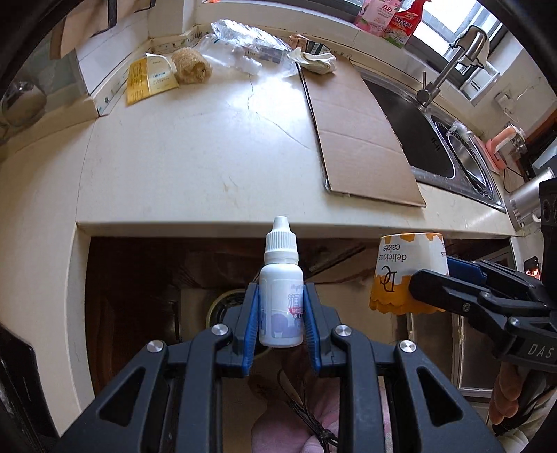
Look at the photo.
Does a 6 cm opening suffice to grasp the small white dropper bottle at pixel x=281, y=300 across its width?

yep

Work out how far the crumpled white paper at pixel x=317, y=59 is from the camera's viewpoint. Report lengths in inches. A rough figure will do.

12 in

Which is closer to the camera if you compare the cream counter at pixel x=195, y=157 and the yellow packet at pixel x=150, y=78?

the cream counter

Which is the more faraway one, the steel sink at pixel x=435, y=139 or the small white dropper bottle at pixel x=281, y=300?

the steel sink

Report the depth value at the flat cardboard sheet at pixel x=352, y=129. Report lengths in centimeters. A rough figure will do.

28 cm

